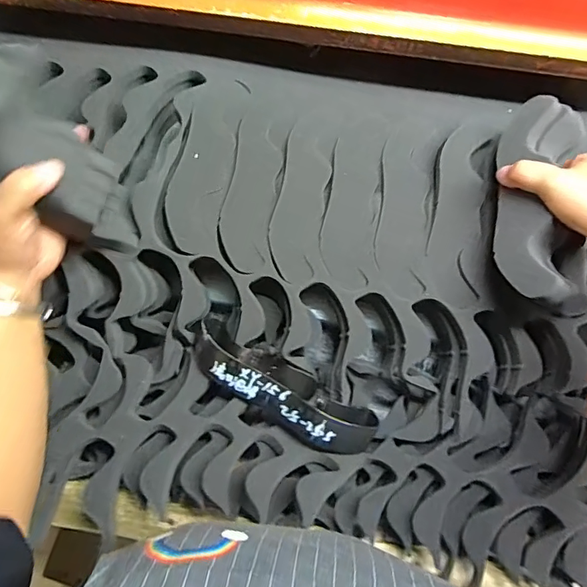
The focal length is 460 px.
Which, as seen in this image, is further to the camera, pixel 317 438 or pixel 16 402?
pixel 317 438

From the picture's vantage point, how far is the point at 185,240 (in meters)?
0.44

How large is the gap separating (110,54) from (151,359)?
343 mm

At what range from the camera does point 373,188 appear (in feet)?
1.55

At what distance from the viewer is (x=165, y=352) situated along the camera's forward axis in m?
0.46

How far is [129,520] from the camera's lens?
1.413ft

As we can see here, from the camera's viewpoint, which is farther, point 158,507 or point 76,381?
point 76,381

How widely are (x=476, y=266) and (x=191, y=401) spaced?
308mm

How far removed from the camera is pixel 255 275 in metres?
0.45

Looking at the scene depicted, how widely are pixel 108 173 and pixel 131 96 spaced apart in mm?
134

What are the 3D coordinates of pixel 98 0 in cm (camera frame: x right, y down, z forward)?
(-19.4, -29.3, 43.2)

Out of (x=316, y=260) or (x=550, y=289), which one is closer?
(x=550, y=289)

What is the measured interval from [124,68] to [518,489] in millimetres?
580

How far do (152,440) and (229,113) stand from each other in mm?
336

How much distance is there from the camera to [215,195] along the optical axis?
1.463ft

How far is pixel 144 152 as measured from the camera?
19.29 inches

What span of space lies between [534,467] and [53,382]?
458mm

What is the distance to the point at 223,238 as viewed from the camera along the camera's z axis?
0.45 metres

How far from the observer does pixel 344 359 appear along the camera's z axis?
0.44 metres

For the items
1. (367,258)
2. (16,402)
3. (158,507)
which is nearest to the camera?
(16,402)

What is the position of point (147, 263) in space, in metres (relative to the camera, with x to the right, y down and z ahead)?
(-0.146, -0.031, 0.448)

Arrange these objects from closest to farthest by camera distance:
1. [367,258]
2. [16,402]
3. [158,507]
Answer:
[16,402]
[158,507]
[367,258]

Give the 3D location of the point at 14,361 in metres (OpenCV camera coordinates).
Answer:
(-0.225, 0.055, 0.365)
